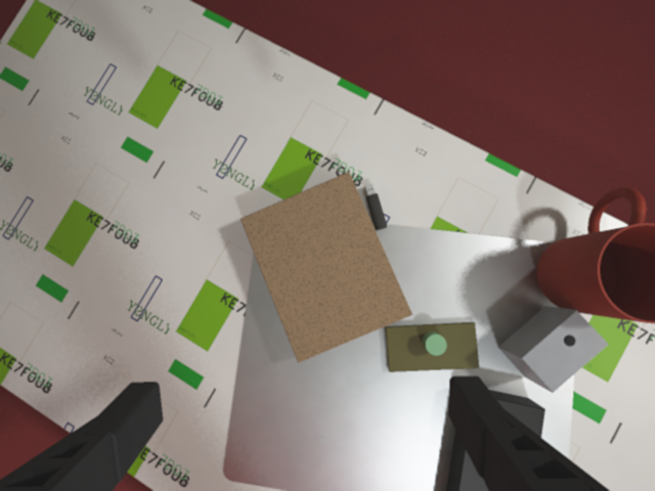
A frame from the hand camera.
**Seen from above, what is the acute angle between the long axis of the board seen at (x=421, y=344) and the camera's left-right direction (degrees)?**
3

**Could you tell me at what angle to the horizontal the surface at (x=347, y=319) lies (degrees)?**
0

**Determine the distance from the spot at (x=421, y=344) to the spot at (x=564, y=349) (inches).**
5.1

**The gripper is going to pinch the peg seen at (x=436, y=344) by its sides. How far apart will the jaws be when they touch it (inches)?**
0.8

